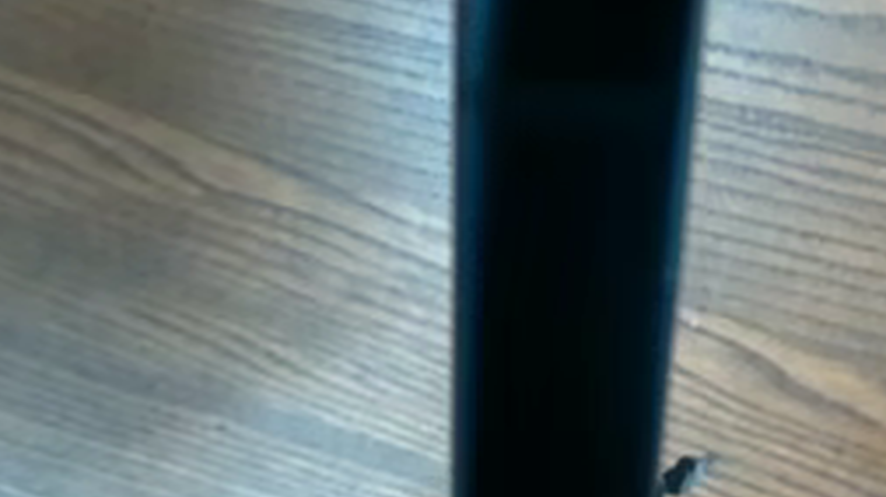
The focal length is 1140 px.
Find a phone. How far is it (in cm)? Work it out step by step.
Position in the image: (576, 134)
Edge pixels: (458, 212), (682, 221)
Span in the image = √((682 - 458)² + (221 - 212)²) = 224 px
Physical span ≈ 1.0 cm
Distance from the camera = focal length × physical span / span in the image = 1140 × 1.0 / 224 = 5.1 cm
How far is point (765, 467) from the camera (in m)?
0.38
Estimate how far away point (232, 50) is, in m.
0.33
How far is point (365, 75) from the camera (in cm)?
33.4
